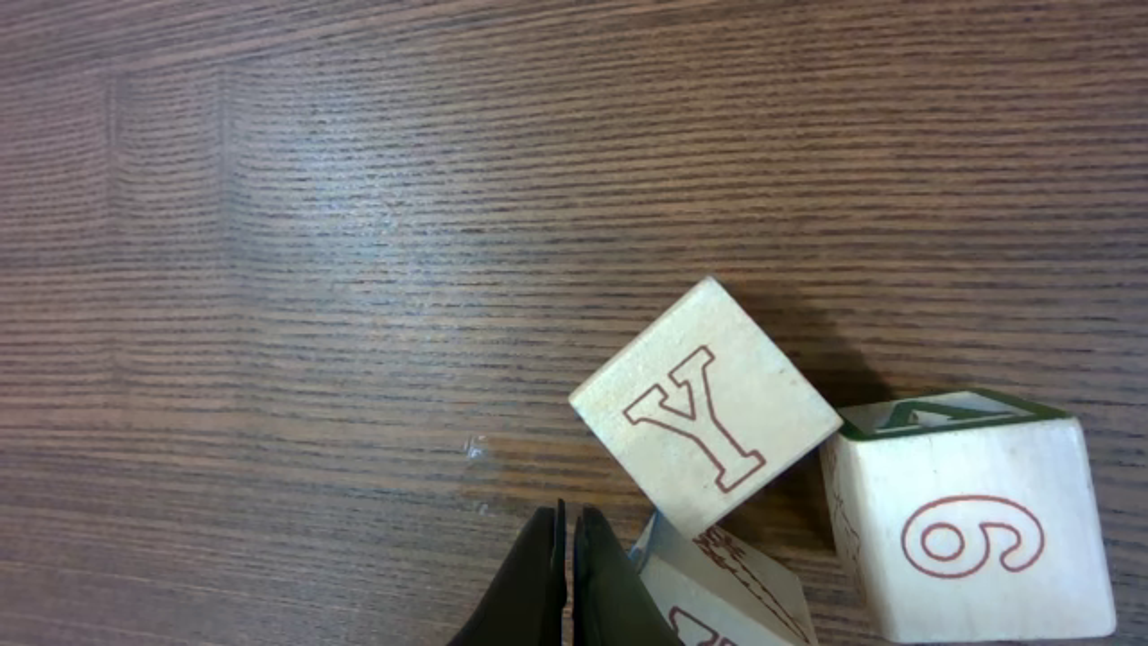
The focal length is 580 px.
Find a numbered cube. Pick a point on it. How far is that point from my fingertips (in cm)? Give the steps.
Where the fingertips would meet: pixel (567, 535), depth ≈ 9.5 cm
Numbered cube: pixel (700, 404), depth ≈ 8.9 cm
Ahead = object depth - fingertip depth = 8.9 - 9.5 = -0.6 cm
Right of the fingertips ≈ 2.0 cm
Down from the fingertips ≈ -2.2 cm
Total distance = √(ahead² + right² + down²) = √((-0.6)² + 2.0² + (-2.2)²) = 3.0 cm
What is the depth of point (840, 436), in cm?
8.9
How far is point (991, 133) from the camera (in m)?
0.105
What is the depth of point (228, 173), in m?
0.143
